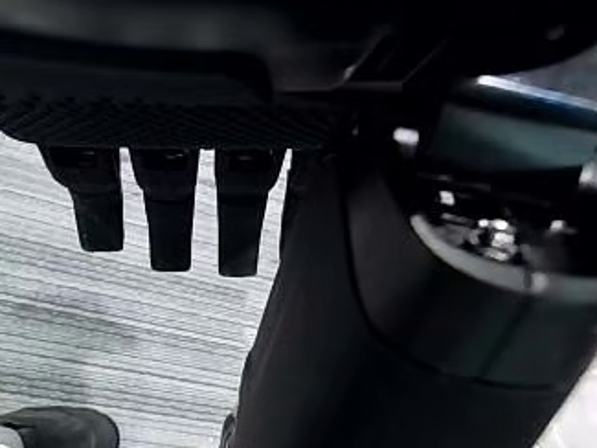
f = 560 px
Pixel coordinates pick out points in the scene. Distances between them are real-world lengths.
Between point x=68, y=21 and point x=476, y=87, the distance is 37mm.
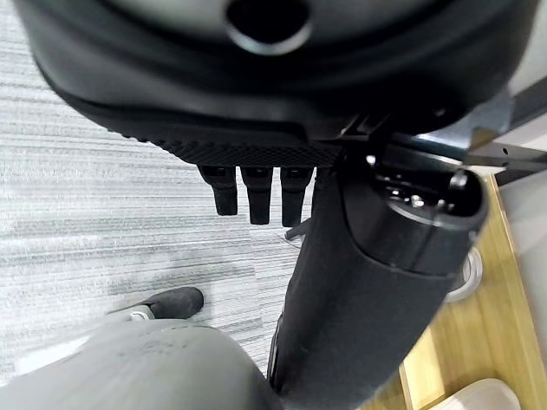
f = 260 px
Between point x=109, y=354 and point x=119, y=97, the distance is 74mm.
